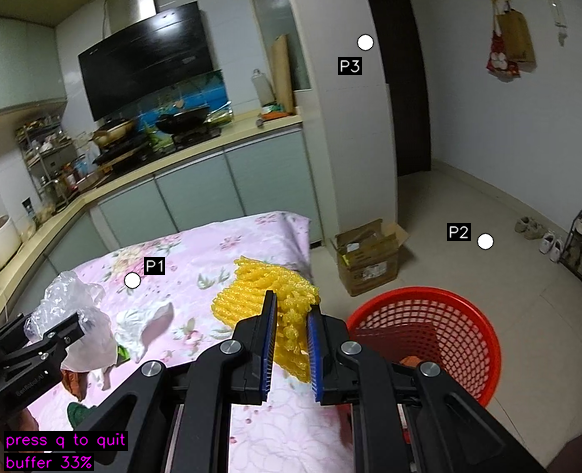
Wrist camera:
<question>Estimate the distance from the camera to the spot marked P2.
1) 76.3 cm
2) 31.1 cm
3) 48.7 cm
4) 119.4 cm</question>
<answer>4</answer>
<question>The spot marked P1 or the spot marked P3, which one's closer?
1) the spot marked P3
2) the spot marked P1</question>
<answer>2</answer>
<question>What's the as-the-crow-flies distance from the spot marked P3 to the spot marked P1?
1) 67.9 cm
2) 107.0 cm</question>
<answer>2</answer>
